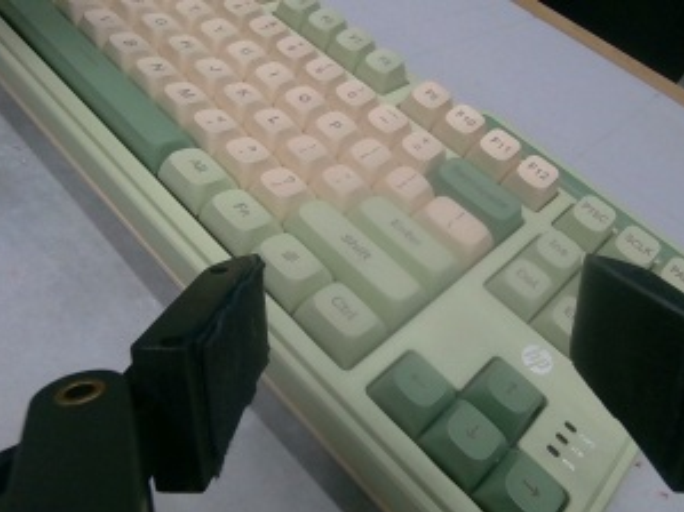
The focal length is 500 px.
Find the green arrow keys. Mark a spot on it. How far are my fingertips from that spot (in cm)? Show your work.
Where the fingertips would meet: at (420, 303), depth ≈ 11.2 cm
Green arrow keys: at (465, 421), depth ≈ 12.9 cm
Forward = object depth − fingertip depth = 12.9 − 11.2 = 1.7 cm
Right of the fingertips ≈ 1.3 cm
Down from the fingertips ≈ 3.2 cm
Distance = √(forward² + right² + down²) = √(1.7² + 1.3² + 3.2²) = 3.8 cm
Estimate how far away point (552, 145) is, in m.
0.29
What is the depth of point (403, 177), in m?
0.18
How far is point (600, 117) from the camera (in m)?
0.33
